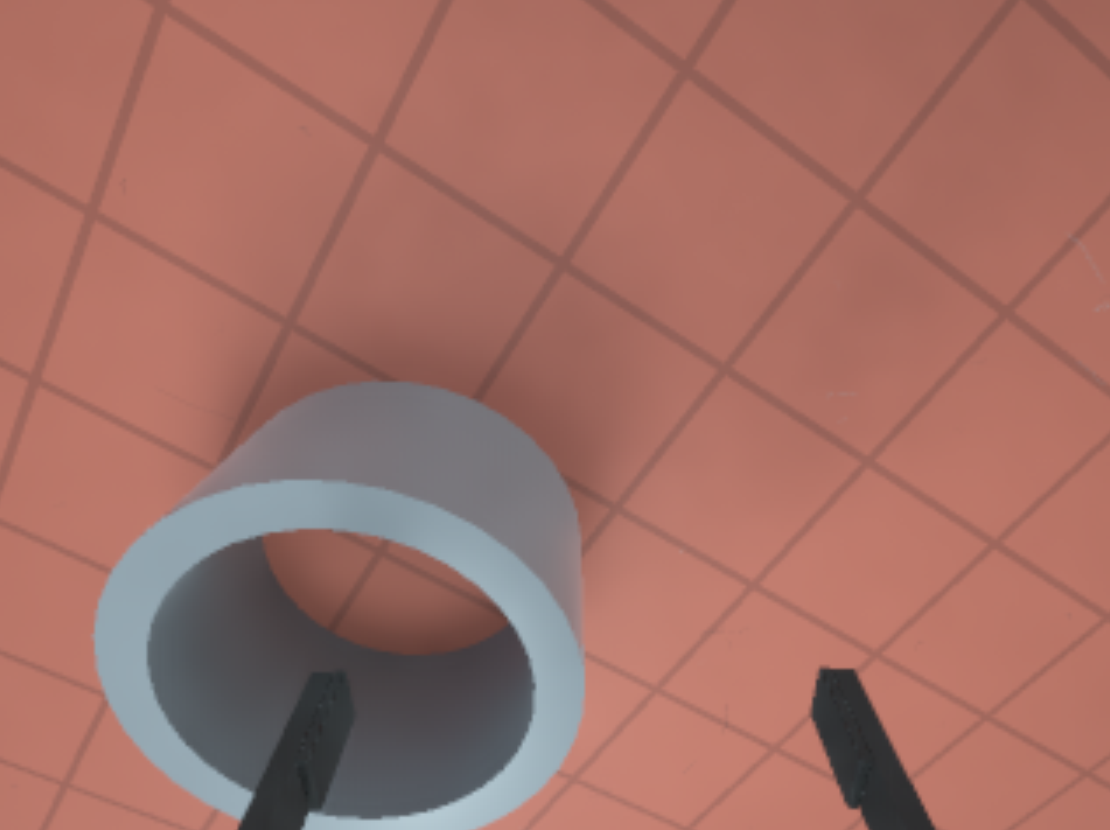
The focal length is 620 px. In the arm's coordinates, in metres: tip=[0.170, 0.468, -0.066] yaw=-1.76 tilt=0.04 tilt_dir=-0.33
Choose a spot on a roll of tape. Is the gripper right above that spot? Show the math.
Roll of tape: pixel (260, 646)
Where the gripper would land: (581, 674)
Gap right in the picture ~ -0.082 m
Gap up in the picture ~ -0.020 m, ignoring height (the point only appears above the landing spot because of the viewpoint)
Picture right, in the arm's axes = (cos(yaw), sin(yaw)) = (cos(-1.76), sin(-1.76)) = (-0.188, -0.982)
Picture up, in the arm's axes = (-sin(yaw), cos(yaw)) = (0.982, -0.188)
Move = gap right * picture right + gap up * picture up = -0.082 * (-0.188, -0.982) + (-0.020) * (0.982, -0.188) = (-0.004, 0.084) m
Target = tip + move = (0.170, 0.468) + (-0.004, 0.084) = (0.166, 0.552) m
Length of the move = sqrt((-0.004)**2 + 0.084**2) = 0.084 m
Lined up (within 0.02 m)? 0.084 >= 0.02, so no
